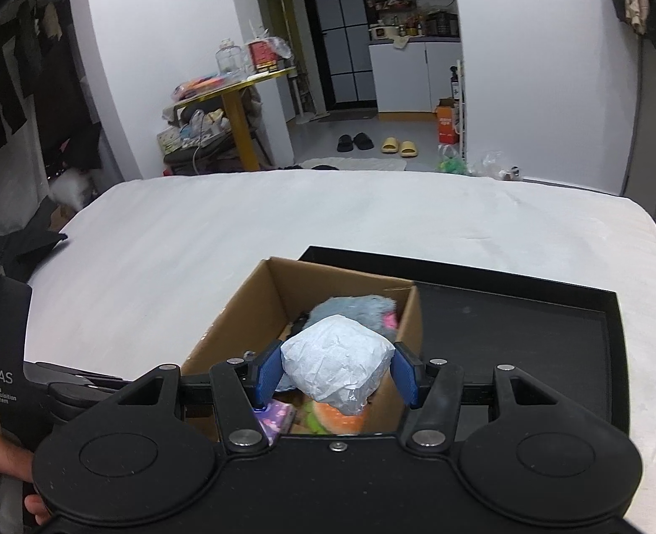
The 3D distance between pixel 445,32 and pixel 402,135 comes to 1.009 metres.
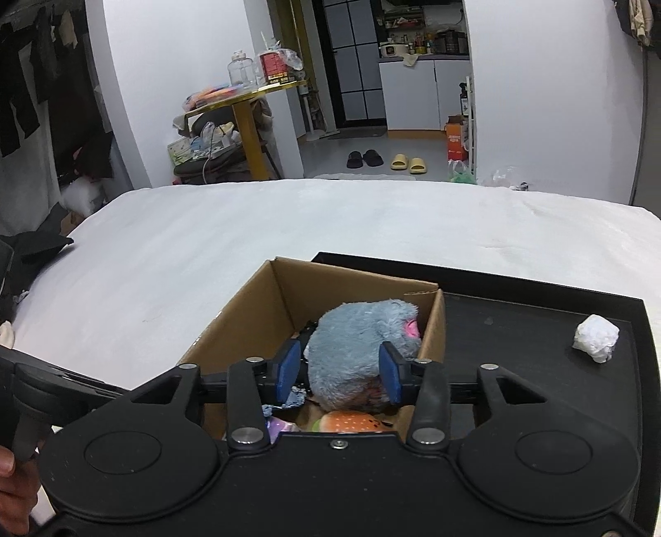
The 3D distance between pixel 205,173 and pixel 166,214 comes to 0.626 metres.
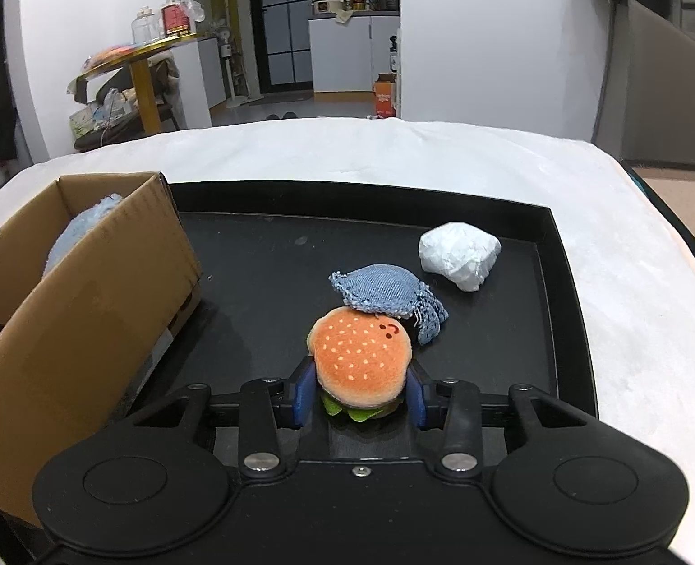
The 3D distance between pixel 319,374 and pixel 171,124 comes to 1.630 metres.
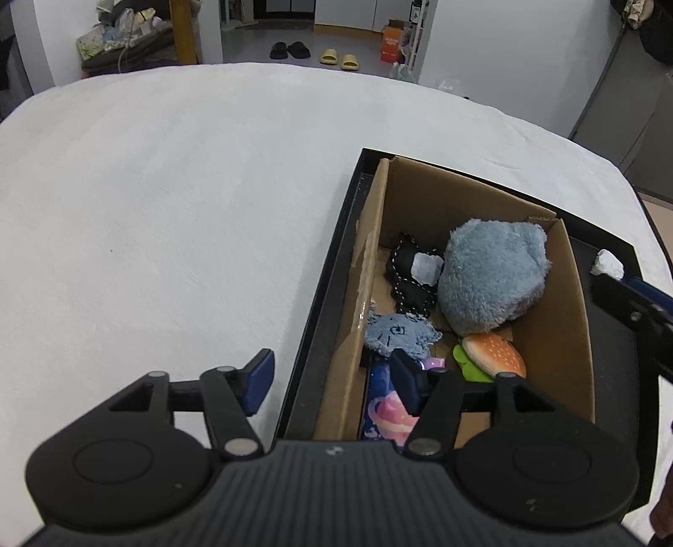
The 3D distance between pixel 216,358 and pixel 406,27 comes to 1.891 metres.
